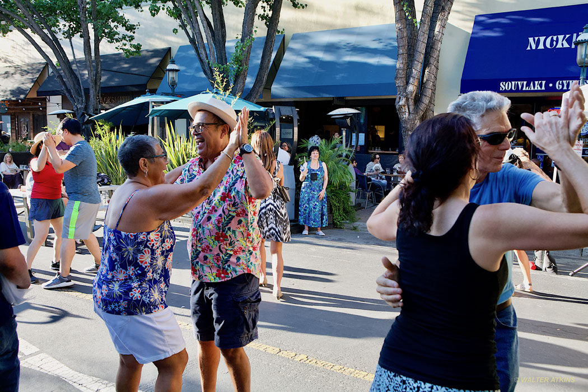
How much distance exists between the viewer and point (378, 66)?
14.2 metres

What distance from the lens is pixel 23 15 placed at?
16.3m

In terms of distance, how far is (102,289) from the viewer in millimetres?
2588

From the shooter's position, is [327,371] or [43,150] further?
[43,150]

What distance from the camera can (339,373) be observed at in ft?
12.2

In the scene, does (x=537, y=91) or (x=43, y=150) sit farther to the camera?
(x=537, y=91)

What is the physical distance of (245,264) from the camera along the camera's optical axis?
281cm

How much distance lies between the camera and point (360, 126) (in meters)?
16.9

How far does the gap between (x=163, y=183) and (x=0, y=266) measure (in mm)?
956

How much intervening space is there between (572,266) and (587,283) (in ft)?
3.39

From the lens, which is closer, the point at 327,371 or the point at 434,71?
the point at 327,371

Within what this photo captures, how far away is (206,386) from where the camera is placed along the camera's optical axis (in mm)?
2912

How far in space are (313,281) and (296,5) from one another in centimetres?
1236

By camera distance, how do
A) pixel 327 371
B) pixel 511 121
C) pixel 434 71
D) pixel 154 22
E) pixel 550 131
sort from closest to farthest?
pixel 550 131 < pixel 327 371 < pixel 434 71 < pixel 511 121 < pixel 154 22

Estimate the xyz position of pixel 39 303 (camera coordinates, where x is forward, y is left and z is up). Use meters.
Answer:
(5.26, 2.86, -1.21)

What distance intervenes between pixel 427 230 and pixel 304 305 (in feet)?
12.9

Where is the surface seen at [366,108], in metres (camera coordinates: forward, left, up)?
(16.86, -2.61, 3.16)

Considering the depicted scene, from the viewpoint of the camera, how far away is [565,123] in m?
1.63

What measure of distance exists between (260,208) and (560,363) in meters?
3.65

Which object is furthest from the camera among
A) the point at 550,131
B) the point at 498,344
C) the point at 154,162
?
the point at 154,162

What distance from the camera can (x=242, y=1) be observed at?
16297 millimetres

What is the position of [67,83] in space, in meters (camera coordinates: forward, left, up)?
(18.39, 8.90, 4.41)

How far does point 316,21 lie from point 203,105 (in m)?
14.6
